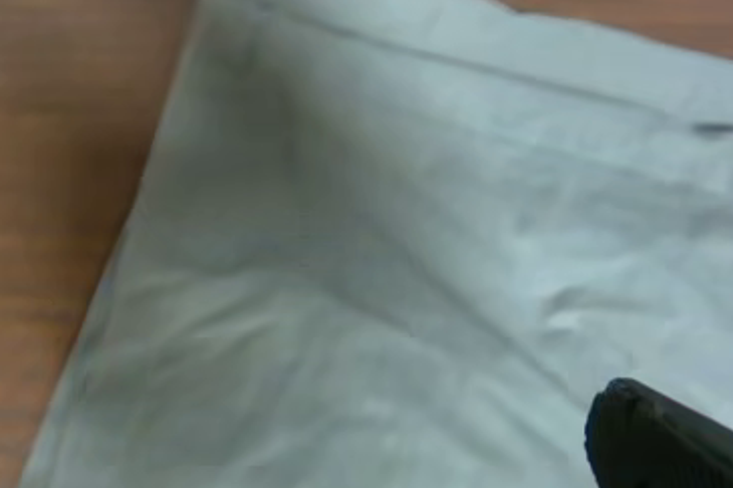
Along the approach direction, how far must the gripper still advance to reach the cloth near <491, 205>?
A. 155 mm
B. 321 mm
A. 155 mm
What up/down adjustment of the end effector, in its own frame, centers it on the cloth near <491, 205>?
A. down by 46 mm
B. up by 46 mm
A. down by 46 mm
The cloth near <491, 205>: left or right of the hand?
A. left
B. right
B. right
